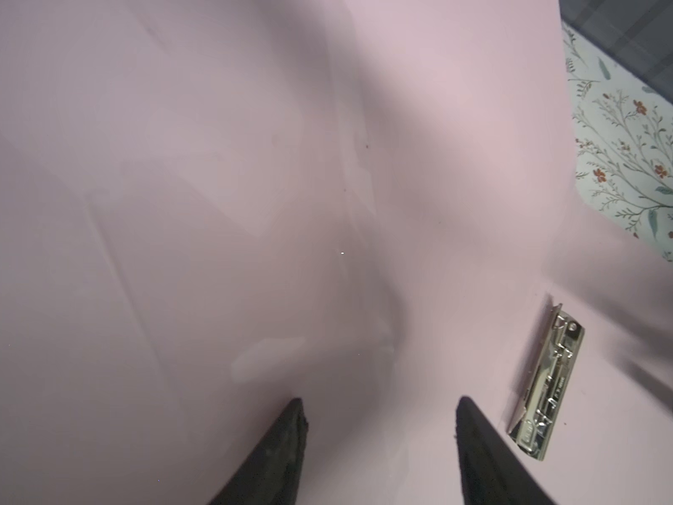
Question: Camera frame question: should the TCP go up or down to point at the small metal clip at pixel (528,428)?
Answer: Down.

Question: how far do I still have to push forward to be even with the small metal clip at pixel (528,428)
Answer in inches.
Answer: ~2.1 inches.

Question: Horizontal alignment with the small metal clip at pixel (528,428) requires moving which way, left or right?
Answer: Right.

